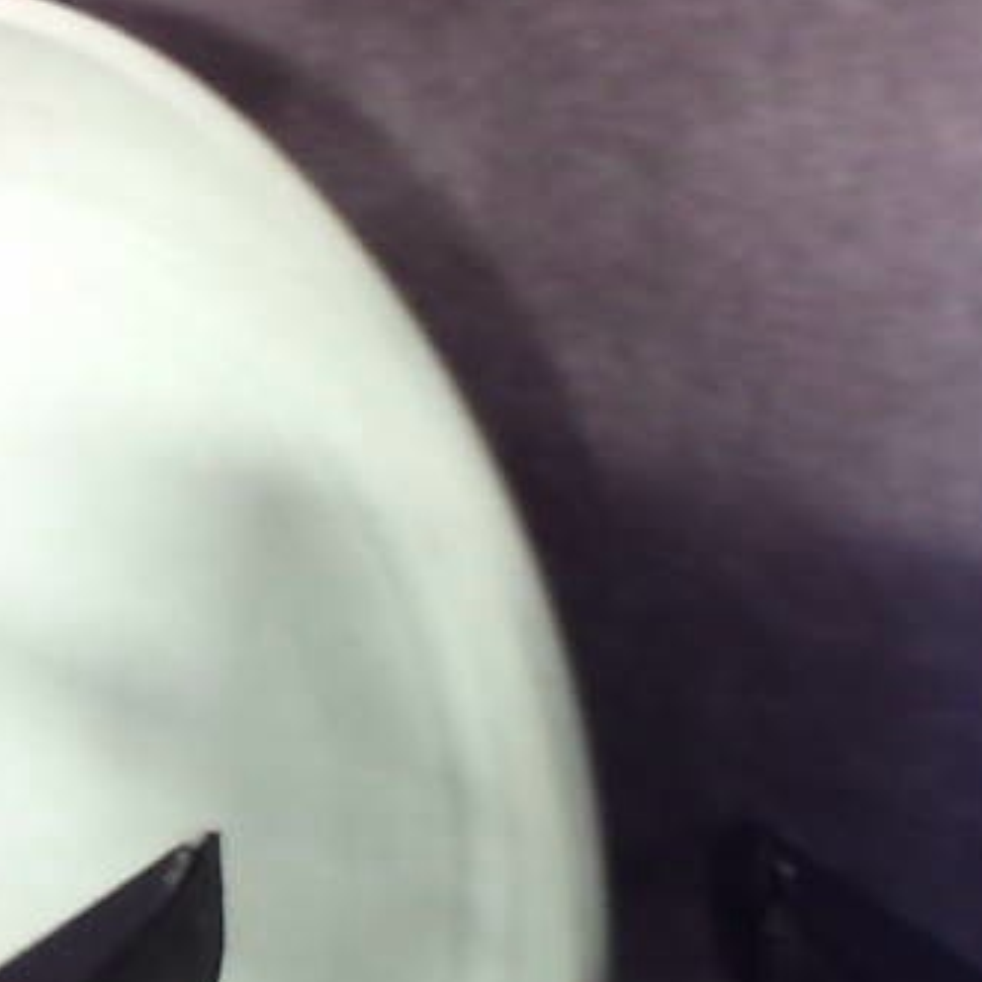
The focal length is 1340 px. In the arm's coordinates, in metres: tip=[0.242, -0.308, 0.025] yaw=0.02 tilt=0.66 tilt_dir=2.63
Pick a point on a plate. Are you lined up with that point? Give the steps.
Plate: at (13, 517)
Going straight down, the gripper lands at: (507, 862)
Error right in the image ~ -0.076 m
Error up in the image ~ 0.037 m
Image right, in the arm's axes = (cos(yaw), sin(yaw)) = (cos(0.02), sin(0.02)) = (1.000, 0.020)
Image up, in the arm's axes = (-sin(yaw), cos(yaw)) = (-0.020, 1.000)
Move = error right * image right + error up * image up = -0.076 * (1.000, 0.020) + 0.037 * (-0.020, 1.000) = (-0.077, 0.035) m
Target = tip + move = (0.242, -0.308) + (-0.077, 0.035) = (0.165, -0.273) m
Distance to move = sqrt((-0.077)**2 + 0.035**2) = 0.085 m
Lined up (within 0.02 m)? 0.085 >= 0.02, so no
